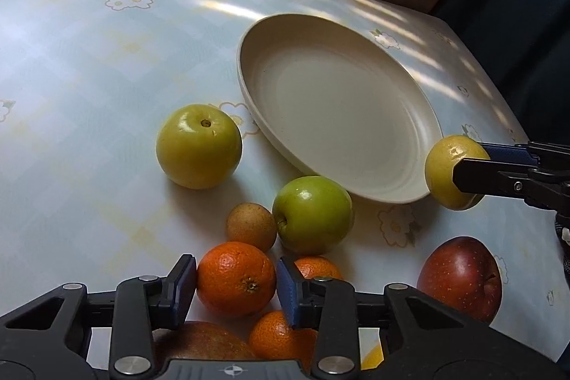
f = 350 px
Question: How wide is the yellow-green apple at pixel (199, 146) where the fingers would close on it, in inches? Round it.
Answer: 2 inches

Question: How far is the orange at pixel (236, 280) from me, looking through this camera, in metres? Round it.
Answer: 0.14 metres

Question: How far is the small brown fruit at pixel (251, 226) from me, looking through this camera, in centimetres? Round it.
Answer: 18 centimetres

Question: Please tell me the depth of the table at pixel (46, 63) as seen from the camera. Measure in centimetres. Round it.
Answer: 22 centimetres

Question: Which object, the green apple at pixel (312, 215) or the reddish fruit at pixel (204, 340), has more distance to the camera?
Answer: the green apple

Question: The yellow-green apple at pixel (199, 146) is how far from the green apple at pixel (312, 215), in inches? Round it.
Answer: 3 inches

